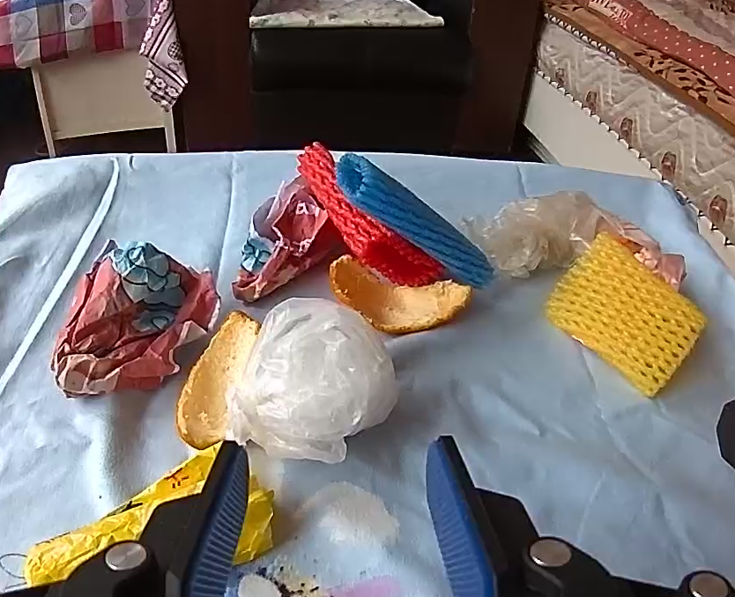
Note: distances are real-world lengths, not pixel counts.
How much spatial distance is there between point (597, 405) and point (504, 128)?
4.378 feet

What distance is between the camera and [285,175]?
368mm

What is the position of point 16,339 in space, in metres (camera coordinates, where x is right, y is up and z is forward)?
(-0.187, -0.020, 0.246)

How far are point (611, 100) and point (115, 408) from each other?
1.156m

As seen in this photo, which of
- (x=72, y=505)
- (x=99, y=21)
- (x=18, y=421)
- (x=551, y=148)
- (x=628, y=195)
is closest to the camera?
(x=72, y=505)

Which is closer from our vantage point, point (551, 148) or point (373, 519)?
point (373, 519)

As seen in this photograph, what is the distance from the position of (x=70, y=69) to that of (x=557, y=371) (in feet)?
4.661

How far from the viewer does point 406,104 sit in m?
1.343

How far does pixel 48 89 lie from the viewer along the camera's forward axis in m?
1.212

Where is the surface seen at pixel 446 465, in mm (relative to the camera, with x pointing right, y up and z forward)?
(16, -34, 108)

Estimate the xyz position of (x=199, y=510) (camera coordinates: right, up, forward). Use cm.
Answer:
(-2.9, -3.7, 8.8)

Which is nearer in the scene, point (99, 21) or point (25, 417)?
point (25, 417)

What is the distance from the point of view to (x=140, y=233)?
0.320m

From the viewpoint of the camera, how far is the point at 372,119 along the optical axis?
1.355 metres

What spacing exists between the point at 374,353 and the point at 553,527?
0.103 meters

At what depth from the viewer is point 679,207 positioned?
379 millimetres

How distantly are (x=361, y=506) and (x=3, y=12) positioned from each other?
1.446 meters

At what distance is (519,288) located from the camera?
306mm

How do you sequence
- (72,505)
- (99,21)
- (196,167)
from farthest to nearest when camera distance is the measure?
1. (99,21)
2. (196,167)
3. (72,505)

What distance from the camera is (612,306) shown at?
0.266 metres

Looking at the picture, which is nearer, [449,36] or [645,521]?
[645,521]

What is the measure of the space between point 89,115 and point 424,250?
139.1cm

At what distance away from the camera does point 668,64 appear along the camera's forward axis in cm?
86.2
